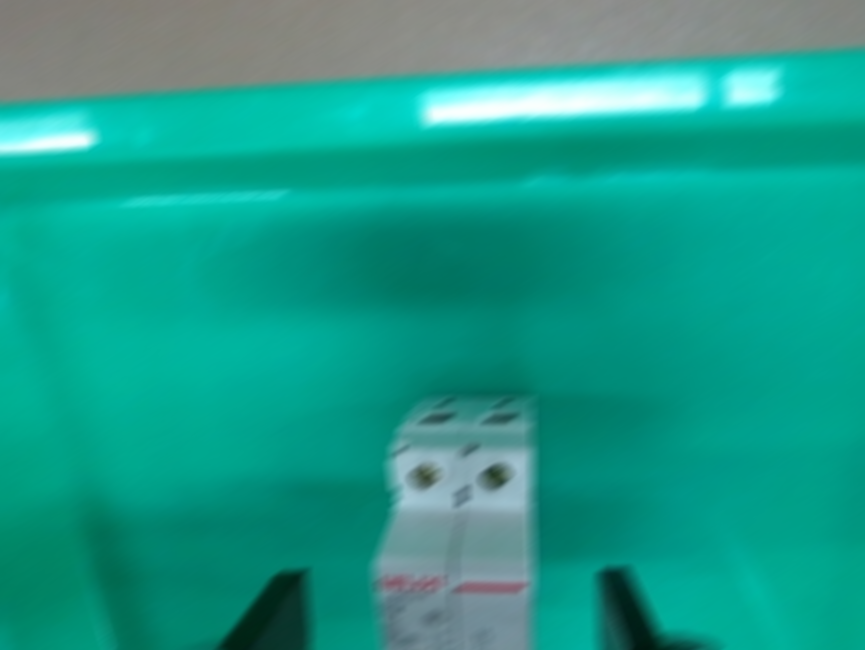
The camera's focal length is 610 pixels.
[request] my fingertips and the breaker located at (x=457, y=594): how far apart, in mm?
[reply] 29
